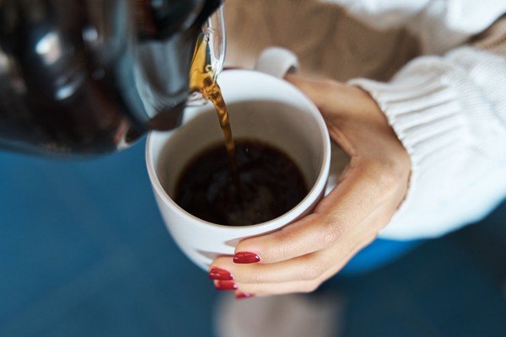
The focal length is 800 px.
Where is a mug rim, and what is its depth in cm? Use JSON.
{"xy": [271, 222], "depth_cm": 36.2}
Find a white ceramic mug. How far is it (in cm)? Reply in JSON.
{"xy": [249, 121], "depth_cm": 43.7}
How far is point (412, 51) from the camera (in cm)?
49.7
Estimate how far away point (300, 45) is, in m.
0.510
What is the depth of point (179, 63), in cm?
30.4
